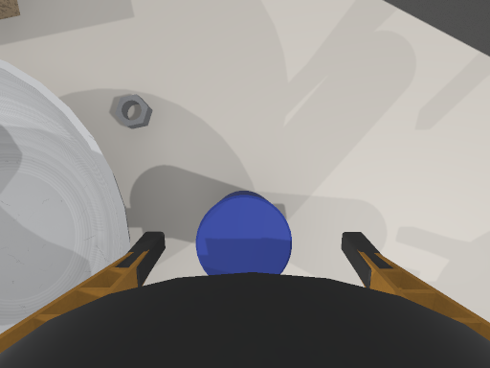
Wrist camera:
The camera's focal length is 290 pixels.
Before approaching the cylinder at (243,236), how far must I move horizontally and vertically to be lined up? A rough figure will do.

left by 0 centimeters and up by 1 centimeter

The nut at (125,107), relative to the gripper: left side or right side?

left

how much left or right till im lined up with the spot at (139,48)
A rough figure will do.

left by 7 centimeters

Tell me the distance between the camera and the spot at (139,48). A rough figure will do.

17 centimeters

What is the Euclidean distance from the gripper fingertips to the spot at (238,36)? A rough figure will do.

12 centimeters

